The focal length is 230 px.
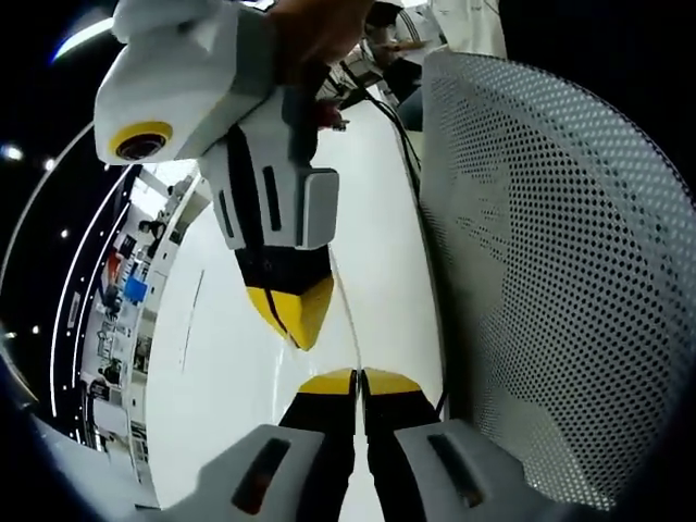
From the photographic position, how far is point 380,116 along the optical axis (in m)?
0.408

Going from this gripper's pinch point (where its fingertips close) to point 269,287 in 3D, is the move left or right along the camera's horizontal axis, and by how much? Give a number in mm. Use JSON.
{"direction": "left", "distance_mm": 41}

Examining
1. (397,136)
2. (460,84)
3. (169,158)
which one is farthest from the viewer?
(397,136)

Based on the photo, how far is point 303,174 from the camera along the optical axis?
3.07 inches

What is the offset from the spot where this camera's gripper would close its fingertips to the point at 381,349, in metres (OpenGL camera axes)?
(0.027, -0.029, -0.075)

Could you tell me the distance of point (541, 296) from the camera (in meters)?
0.088

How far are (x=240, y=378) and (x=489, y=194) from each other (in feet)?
1.209

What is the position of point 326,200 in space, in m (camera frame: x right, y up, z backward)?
(-0.011, 0.025, -0.090)

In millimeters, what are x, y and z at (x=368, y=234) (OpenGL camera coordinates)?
(16, 34, -272)

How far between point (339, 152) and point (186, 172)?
17.153 ft

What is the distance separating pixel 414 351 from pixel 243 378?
254mm

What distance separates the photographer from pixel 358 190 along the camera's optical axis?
1.058ft

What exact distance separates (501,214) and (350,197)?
240 mm

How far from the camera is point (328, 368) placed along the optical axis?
21.7 centimetres

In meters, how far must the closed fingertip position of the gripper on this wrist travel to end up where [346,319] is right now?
0.112

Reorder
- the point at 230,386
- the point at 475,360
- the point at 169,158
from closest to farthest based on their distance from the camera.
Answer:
the point at 169,158
the point at 475,360
the point at 230,386

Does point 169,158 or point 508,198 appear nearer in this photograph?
point 169,158

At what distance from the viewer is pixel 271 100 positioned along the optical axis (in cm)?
6.5

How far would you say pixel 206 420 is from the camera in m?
0.285

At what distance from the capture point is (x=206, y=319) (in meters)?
0.427

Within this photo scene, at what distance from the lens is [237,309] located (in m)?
0.361

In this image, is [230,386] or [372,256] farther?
[230,386]

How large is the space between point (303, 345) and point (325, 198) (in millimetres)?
81

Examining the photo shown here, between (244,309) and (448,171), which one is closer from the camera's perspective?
(448,171)

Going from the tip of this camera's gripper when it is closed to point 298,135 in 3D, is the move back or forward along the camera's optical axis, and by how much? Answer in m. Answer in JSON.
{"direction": "back", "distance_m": 0.052}

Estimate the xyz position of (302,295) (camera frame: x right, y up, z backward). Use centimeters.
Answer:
(-2.3, -1.5, -10.2)

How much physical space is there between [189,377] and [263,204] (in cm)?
52.7
